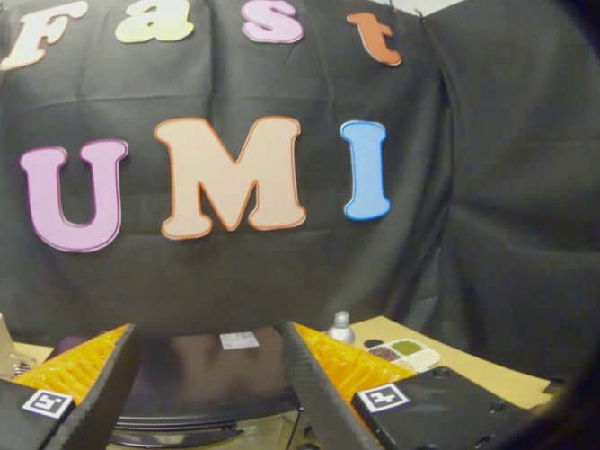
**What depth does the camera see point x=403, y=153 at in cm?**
Roughly 87.3 cm

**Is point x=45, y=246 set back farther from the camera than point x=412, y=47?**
No

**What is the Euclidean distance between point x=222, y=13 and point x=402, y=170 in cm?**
Roughly 76.2 cm

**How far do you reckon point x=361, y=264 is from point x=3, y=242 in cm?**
Roughly 99.6 cm

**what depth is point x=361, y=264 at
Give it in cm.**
Roughly 83.9 cm

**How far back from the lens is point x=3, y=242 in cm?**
Roughly 46.0 cm

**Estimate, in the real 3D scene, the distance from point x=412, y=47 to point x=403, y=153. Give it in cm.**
Roughly 54.1 cm

